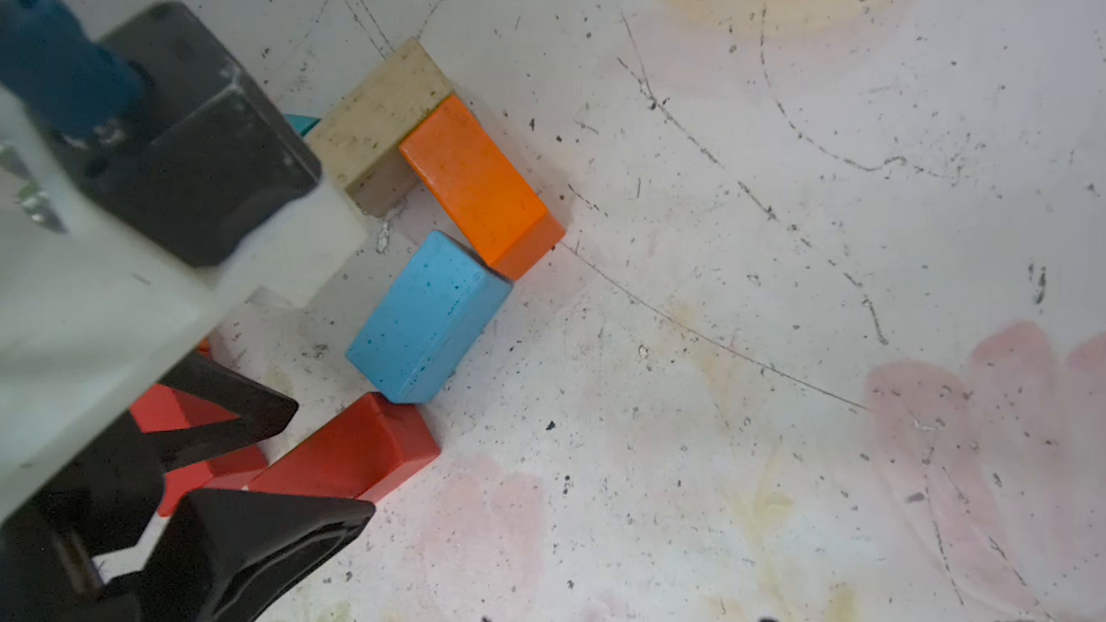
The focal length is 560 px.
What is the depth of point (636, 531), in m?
0.217
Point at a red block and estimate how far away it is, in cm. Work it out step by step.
Pixel: (374, 446)
Endpoints: (319, 429), (372, 501)
Span in the image = √((372 - 319)² + (501 - 429)²) = 89 px
Physical span ≈ 3.2 cm
Depth = focal length · physical span / span in the image = 560 · 3.2 / 89 = 20.1 cm
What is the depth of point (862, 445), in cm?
20.8
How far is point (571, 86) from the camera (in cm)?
23.8
